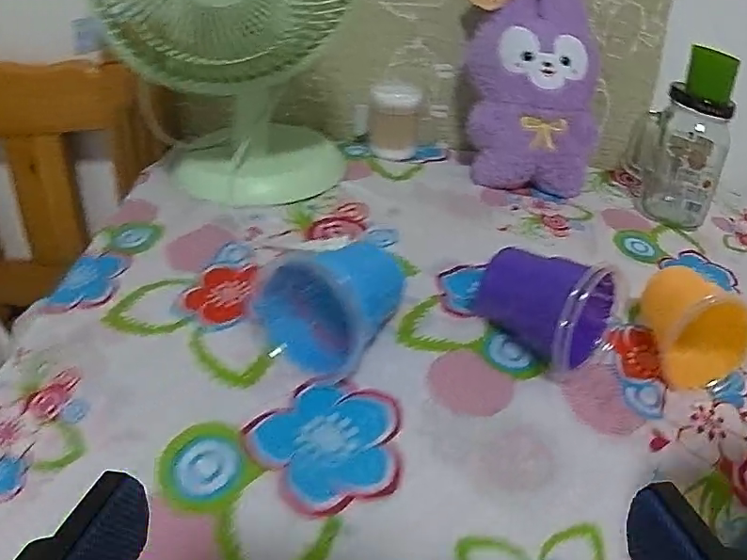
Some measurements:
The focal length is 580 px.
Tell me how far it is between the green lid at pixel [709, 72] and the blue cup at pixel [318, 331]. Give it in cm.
Close to 44.3 centimetres.
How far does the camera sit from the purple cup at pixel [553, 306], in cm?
Somewhere near 33.0 centimetres.
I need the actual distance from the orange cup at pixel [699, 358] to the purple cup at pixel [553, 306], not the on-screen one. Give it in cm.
Estimated: 13.5 centimetres.
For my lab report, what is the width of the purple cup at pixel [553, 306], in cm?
6.0 centimetres wide.
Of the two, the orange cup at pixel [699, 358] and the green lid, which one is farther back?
That's the green lid.
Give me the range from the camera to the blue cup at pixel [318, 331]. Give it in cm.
Close to 35.9 centimetres.
